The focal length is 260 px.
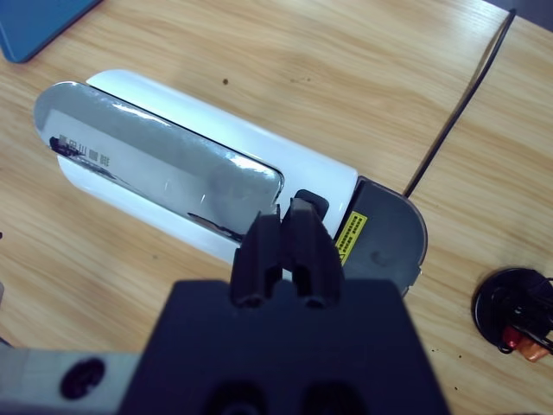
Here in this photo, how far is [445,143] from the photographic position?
1.119 feet

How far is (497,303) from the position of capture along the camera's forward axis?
33.1 cm

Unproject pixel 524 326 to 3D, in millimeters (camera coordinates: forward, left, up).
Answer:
(296, -287, -127)

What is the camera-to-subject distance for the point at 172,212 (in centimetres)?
16.1

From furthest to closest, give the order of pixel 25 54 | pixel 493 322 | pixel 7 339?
pixel 7 339 → pixel 25 54 → pixel 493 322

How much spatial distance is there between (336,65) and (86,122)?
0.318 meters

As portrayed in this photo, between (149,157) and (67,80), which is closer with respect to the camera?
(149,157)

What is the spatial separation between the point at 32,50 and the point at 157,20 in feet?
0.724

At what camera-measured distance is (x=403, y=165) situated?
34.9 centimetres

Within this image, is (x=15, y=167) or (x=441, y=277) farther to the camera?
(x=15, y=167)

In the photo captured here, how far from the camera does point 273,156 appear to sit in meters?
0.156

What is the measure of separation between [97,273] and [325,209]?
425 millimetres

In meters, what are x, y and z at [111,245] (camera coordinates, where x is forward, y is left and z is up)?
(0.402, 0.270, -0.040)

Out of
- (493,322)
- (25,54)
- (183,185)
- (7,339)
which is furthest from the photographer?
(7,339)

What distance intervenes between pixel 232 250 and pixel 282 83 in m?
0.297

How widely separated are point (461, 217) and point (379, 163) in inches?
5.12

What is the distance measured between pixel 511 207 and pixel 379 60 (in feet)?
0.860

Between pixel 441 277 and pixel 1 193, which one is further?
pixel 1 193

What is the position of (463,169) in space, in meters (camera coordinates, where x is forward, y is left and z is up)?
(0.340, -0.240, 0.066)

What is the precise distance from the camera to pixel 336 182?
0.152 m

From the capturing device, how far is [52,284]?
419 millimetres

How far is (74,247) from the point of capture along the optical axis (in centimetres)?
41.0

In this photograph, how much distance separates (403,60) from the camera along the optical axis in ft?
1.127
